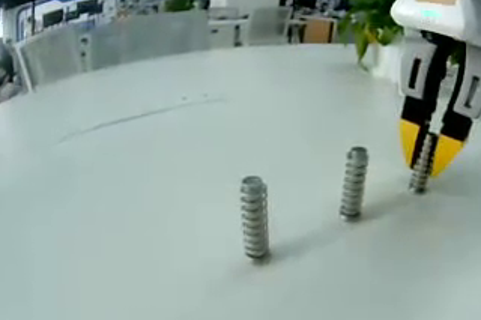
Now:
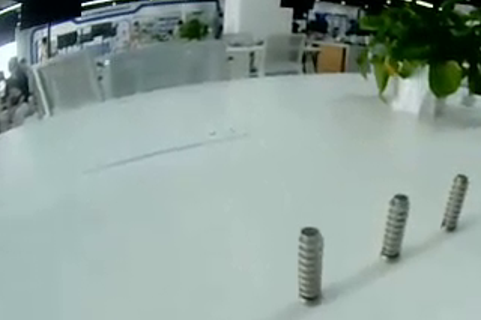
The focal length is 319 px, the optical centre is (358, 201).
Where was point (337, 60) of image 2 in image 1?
[324, 34]
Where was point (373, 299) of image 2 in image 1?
[327, 260]
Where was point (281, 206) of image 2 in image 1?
[243, 166]
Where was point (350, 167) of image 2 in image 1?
[320, 129]
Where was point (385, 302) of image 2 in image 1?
[340, 263]
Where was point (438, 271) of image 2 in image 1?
[401, 233]
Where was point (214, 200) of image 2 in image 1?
[177, 161]
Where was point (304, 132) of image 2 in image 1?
[277, 97]
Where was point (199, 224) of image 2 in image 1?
[159, 185]
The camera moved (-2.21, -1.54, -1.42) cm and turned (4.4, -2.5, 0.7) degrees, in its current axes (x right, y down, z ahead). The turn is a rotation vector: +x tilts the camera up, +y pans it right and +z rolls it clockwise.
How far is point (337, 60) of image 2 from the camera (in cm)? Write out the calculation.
In image 1: (324, 34)
Lens distortion: too large to triangulate
Estimated depth ≈ 414.6 cm
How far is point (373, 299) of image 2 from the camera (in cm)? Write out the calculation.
In image 1: (327, 260)
Lens distortion: small
With the camera's turn undone = (327, 260) rotated by (-4.4, 2.5, -0.7) degrees = (341, 286)
Parallax in x = 341 − 373 = -32 px
Pixels from centre = 341 − 358 = -17 px
Depth = (focal length × move right − pixels from centre × move ahead) / parallax = (319 × (-2.21) − (-17) × (-1.42)) / (-32) = (-704.99 − 24.14) / (-32) = -729.13 / (-32) = 22.8 cm
